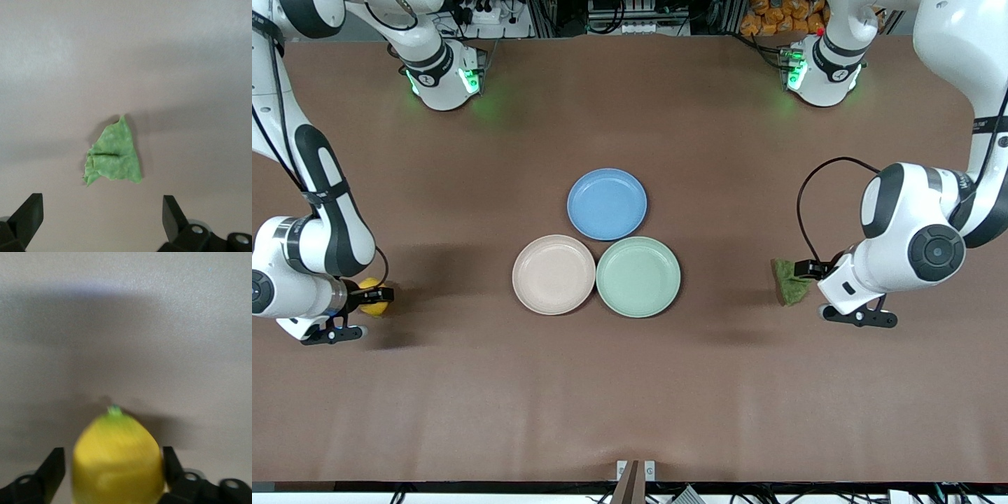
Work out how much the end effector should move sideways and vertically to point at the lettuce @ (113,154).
Translate 0.3 inches to the right and 0.4 inches up.

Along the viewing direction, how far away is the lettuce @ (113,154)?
Depth: 12.1 inches.

